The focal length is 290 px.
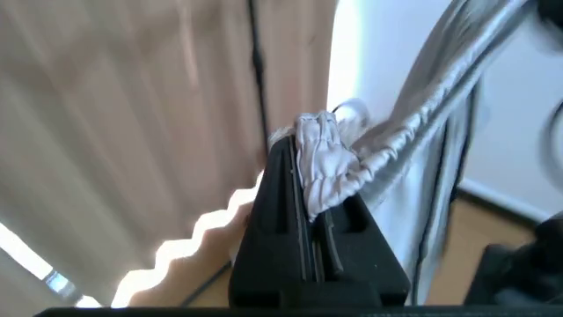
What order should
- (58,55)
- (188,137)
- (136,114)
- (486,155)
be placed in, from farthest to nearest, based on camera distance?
(486,155) > (188,137) > (136,114) > (58,55)

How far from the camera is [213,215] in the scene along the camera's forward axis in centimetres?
123.5

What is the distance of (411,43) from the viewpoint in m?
1.186

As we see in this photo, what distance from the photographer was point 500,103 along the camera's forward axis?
108.8 cm

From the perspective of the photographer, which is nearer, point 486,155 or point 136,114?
point 136,114

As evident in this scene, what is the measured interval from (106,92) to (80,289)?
630 millimetres

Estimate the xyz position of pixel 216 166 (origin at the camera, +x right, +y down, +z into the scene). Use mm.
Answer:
(-245, 39, 1145)

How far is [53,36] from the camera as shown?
24.74 inches

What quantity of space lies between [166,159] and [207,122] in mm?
190

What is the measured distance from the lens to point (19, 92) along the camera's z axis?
62.3 cm

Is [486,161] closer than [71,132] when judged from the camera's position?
No

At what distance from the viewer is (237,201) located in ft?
4.291

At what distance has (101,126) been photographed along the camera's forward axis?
0.774 meters

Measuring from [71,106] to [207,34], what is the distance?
43.4 cm

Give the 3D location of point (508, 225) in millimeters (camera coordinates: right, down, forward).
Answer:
(1013, 304, 1245)

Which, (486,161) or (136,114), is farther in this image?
(486,161)

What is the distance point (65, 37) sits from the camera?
0.644 metres

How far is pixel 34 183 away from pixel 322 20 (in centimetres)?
117.9

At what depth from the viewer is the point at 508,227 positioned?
123.8 centimetres

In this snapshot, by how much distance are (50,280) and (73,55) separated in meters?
0.645

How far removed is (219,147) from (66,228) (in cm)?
54.2

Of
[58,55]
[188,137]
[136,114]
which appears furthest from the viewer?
[188,137]

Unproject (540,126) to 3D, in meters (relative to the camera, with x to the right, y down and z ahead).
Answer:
(0.969, -0.112, 1.045)
